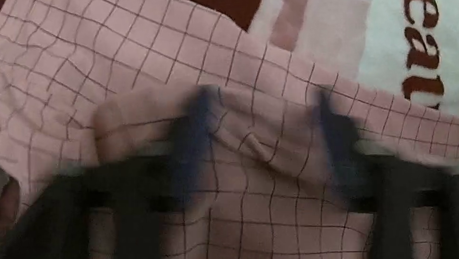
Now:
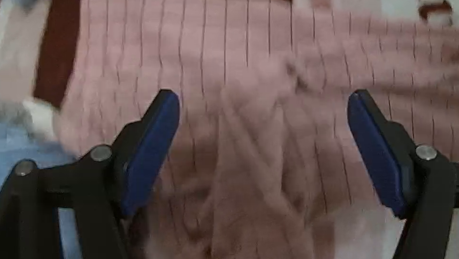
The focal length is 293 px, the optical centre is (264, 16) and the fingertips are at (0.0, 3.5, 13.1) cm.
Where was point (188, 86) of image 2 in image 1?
[93, 81]
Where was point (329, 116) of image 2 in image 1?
[240, 180]
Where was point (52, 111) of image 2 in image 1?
out of view
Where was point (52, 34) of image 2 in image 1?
out of view
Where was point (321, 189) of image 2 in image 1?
out of view
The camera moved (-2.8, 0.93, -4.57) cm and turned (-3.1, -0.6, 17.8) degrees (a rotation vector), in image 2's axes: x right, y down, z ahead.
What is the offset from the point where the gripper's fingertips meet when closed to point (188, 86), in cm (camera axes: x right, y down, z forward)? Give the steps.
Match in image 1: (93, 81)
Lens distortion: too large to triangulate
Depth ≈ 19.0 cm
Right of the camera ≈ -5.1 cm
Down from the camera ≈ 4.8 cm
Offset = (right, down, depth) − fingertips = (-5.1, 4.8, 19.0) − (0.0, 3.5, 13.1) = (-5.1, 1.3, 5.9) cm
Between the fingers? no
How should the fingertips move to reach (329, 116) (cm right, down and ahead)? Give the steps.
Match in image 1: (240, 180)
Lens distortion: too large to triangulate
Depth ≈ 18.5 cm
Right of the camera ≈ 4.4 cm
Down from the camera ≈ 6.7 cm
Offset = (right, down, depth) − fingertips = (4.4, 6.7, 18.5) − (0.0, 3.5, 13.1) = (4.4, 3.2, 5.4) cm
Between the fingers? no
